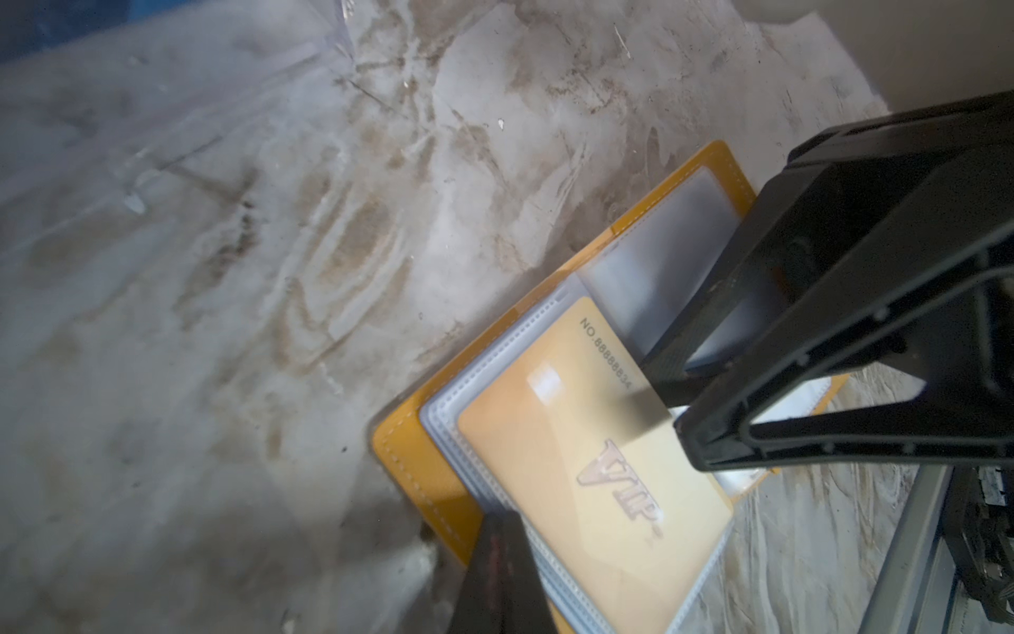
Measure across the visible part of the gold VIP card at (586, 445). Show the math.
Real span ≈ 8.6 cm
Opposite edges: (519, 357), (693, 586)
Span in the image = √((693 - 519)² + (586 - 357)²) = 288 px
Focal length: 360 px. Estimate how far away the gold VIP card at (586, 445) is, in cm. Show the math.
Depth = focal length · real span / span in the image = 360 · 8.6 / 288 = 10.8 cm
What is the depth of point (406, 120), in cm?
11.8
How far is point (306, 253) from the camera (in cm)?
9.5
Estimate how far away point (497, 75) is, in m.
0.142
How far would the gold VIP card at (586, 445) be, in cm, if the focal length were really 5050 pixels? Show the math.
Depth = focal length · real span / span in the image = 5050 · 8.6 / 288 = 150.8 cm
